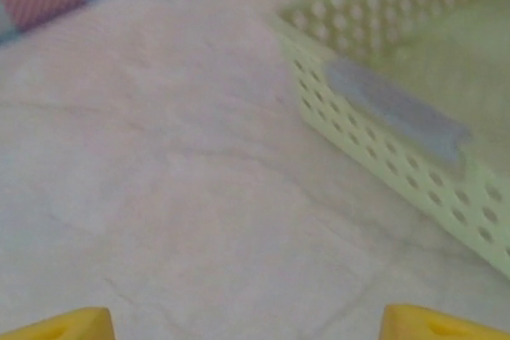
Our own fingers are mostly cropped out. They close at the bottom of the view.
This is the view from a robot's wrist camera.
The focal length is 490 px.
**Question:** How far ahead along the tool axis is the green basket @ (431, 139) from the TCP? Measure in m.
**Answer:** ~0.111 m.

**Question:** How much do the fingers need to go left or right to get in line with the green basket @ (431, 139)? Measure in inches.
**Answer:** 3.0 in to the right.

